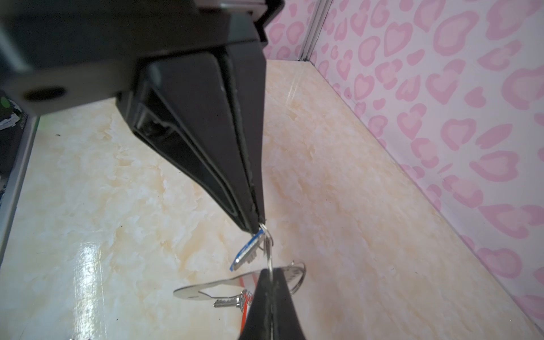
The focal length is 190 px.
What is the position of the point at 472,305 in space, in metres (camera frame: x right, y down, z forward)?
(0.347, 0.217, 0.326)

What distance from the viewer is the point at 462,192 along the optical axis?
42.0cm

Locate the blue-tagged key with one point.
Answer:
[246, 250]

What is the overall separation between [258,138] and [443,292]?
1.443 ft

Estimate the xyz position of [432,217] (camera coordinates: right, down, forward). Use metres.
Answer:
(0.357, 0.097, 0.420)

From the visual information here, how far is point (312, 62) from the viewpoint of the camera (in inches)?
29.72

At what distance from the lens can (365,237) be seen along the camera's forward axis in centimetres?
34.9

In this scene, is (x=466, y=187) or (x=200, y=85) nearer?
(x=200, y=85)

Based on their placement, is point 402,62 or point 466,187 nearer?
point 466,187

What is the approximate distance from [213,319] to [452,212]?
0.54 m

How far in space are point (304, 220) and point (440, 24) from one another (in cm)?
49.0

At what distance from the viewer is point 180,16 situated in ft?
0.18

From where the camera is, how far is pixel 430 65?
0.43m

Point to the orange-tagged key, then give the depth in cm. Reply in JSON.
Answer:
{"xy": [229, 301], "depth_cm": 24.3}

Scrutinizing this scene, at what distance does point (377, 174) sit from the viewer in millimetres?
455

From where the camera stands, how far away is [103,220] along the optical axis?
0.850 ft

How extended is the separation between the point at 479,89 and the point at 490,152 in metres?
0.12

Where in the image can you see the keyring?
[191, 293]

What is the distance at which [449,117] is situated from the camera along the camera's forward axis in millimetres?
419

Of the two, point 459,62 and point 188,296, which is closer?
point 188,296
